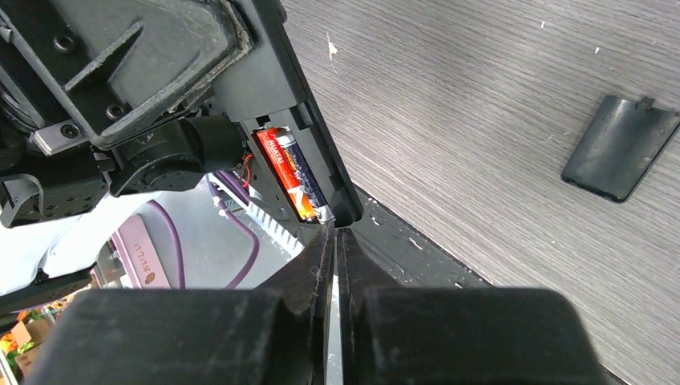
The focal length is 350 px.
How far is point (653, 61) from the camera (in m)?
0.19
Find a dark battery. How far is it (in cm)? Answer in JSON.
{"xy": [286, 140], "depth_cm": 12.8}
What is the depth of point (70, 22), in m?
0.13
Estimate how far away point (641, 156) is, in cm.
19.9
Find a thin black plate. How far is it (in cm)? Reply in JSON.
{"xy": [631, 130], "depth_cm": 19.9}
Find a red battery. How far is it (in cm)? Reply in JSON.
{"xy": [265, 135], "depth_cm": 13.2}
